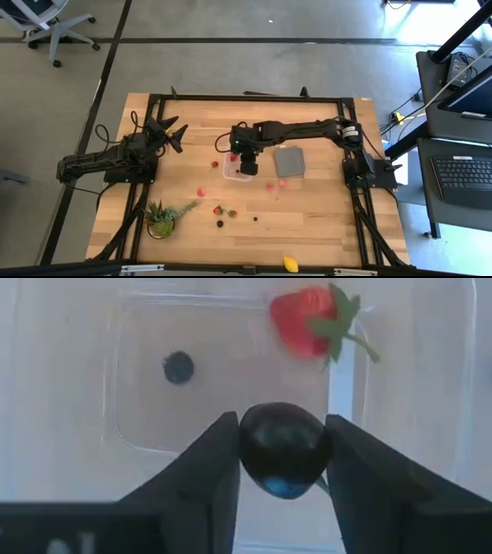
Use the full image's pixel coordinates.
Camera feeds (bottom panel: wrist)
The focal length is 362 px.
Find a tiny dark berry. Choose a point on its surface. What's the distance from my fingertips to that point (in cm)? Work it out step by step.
Where the fingertips would meet: at (282, 443), depth ≈ 10.9 cm
Tiny dark berry: at (179, 366), depth ≈ 17.9 cm
Ahead = object depth - fingertip depth = 17.9 - 10.9 = 7.0 cm
Right of the fingertips ≈ -4.5 cm
Down from the fingertips ≈ -2.6 cm
Straight-line distance = √(ahead² + right² + down²) = √(7.0² + (-4.5)² + (-2.6)²) = 8.7 cm
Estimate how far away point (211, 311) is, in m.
0.181
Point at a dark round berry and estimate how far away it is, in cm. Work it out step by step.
Position in the image: (281, 449)
Edge pixels: (285, 403), (285, 498)
Span in the image = 498 - 403 = 95 px
Physical span ≈ 2.5 cm
Distance from the camera = focal length · physical span / span in the image = 362 · 2.5 / 95 = 9.5 cm
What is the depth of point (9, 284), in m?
0.184
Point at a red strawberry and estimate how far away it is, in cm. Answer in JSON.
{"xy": [302, 318], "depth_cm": 16.2}
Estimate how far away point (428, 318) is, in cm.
17.8
